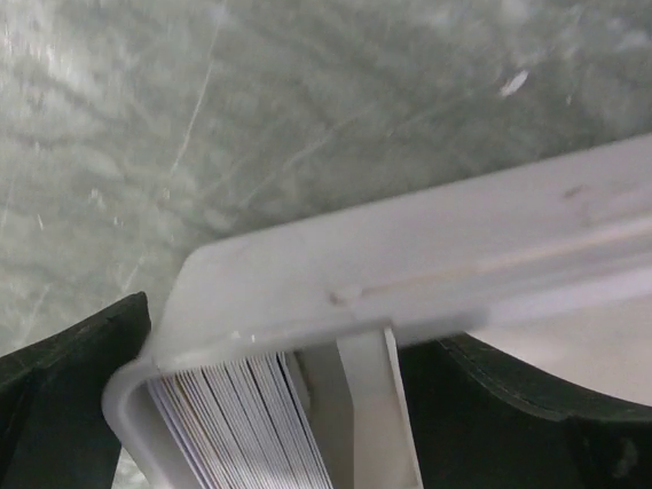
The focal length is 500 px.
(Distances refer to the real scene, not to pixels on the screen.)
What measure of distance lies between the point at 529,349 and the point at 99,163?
164mm

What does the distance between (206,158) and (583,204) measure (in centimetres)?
10.2

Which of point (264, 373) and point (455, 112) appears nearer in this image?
point (264, 373)

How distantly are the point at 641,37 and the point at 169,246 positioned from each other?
14.9 cm

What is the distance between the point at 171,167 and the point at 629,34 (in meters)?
0.133

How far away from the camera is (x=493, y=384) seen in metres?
0.084

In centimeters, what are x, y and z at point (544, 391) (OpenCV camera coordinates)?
(3.4, 2.3, 8.0)

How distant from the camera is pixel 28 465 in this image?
78mm

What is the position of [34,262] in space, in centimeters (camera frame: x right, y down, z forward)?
(-9.6, 0.6, 15.7)

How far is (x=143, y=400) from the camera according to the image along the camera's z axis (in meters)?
0.112

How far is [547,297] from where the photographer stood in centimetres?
10.1

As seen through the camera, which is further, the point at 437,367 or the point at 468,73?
the point at 468,73

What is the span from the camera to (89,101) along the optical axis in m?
0.133

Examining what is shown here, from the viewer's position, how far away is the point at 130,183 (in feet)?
0.480

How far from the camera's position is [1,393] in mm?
72

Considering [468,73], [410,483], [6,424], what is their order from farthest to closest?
[410,483], [468,73], [6,424]

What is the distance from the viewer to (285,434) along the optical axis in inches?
4.80
